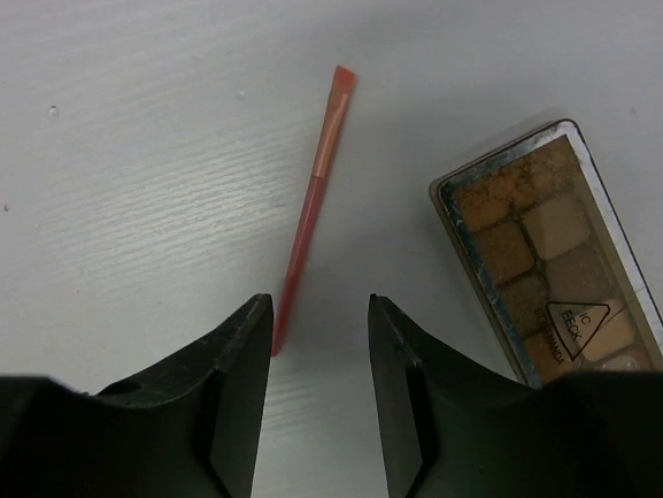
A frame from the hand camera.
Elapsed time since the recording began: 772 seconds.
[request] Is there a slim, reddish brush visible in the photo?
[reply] Yes, there is.
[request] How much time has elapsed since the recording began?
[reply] 772 seconds
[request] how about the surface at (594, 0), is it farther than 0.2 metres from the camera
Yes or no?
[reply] no
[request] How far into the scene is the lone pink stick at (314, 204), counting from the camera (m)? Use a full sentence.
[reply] The distance between the camera and the lone pink stick at (314, 204) comes out to 0.159 metres.
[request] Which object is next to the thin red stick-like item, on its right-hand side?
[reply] A case of brown-toned compartments
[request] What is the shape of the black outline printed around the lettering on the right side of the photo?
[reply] Triangle
